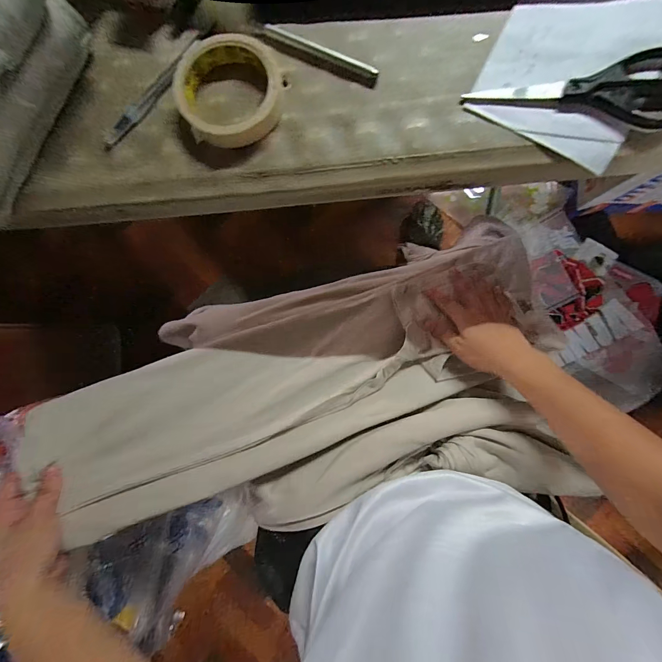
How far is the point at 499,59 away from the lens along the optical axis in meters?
0.289

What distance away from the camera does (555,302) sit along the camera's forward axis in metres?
1.028

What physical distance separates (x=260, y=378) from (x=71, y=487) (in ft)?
0.758

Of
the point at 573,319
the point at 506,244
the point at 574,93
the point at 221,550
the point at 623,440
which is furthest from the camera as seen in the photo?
the point at 573,319

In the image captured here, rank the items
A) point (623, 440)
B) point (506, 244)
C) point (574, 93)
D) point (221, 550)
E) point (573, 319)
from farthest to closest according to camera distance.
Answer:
1. point (573, 319)
2. point (221, 550)
3. point (506, 244)
4. point (623, 440)
5. point (574, 93)

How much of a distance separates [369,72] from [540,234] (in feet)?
3.193

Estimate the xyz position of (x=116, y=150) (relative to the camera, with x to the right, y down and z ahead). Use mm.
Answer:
(-201, -169, 301)

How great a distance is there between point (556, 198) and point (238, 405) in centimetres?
118.3

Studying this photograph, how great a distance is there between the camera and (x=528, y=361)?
1.242 feet

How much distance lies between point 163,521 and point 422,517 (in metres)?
0.511

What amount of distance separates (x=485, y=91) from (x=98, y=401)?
0.521 meters

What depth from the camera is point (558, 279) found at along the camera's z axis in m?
1.025

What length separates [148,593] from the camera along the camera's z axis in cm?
56.5

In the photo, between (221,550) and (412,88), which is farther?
(221,550)

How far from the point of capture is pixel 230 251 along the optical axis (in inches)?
38.79

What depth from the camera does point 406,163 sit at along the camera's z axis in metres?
0.293

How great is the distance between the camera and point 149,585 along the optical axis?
0.566 m

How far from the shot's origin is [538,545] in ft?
0.815

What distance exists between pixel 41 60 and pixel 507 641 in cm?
53.9

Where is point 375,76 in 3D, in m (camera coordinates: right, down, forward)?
(0.041, -0.233, 0.294)

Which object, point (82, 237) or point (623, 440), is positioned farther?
point (82, 237)

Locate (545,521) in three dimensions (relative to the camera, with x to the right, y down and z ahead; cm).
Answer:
(19.0, 16.9, 28.5)

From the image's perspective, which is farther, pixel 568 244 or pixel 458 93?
pixel 568 244
